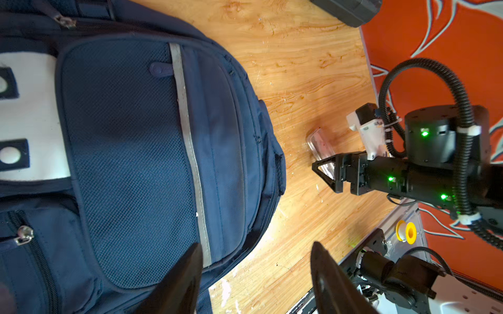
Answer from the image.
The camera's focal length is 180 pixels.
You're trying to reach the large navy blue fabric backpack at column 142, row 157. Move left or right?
left
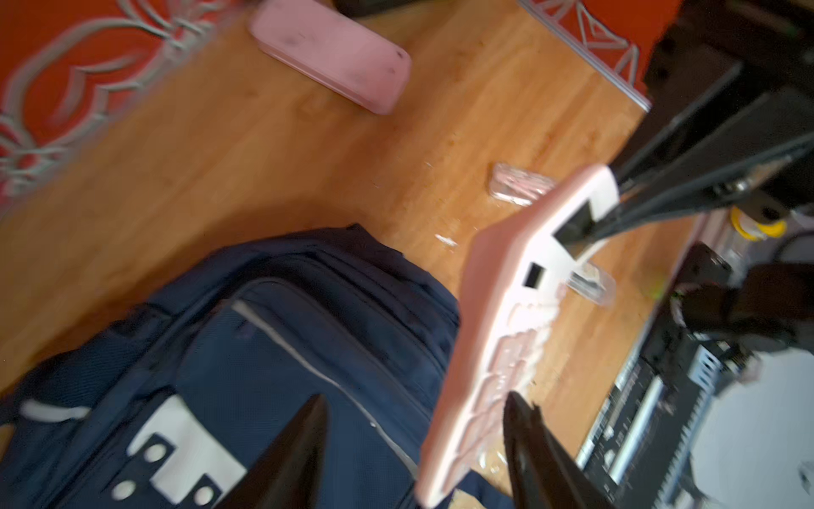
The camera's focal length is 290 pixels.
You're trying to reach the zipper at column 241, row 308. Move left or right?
left
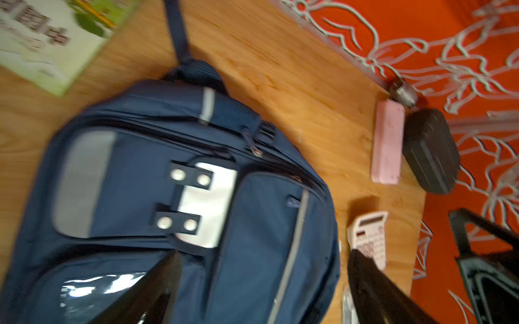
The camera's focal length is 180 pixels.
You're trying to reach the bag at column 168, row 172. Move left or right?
left
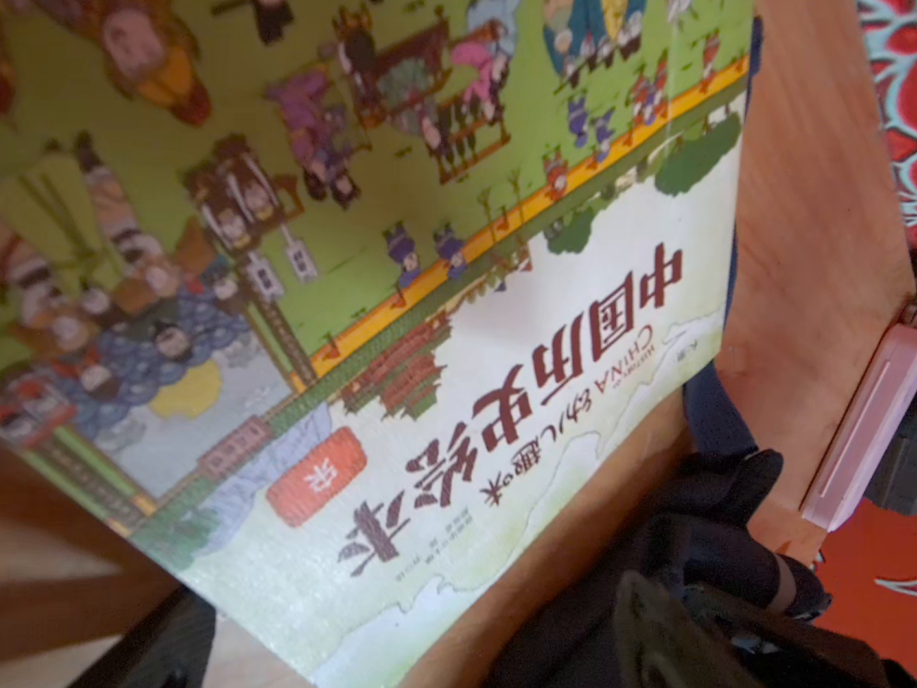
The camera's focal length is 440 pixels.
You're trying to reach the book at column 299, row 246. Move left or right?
left
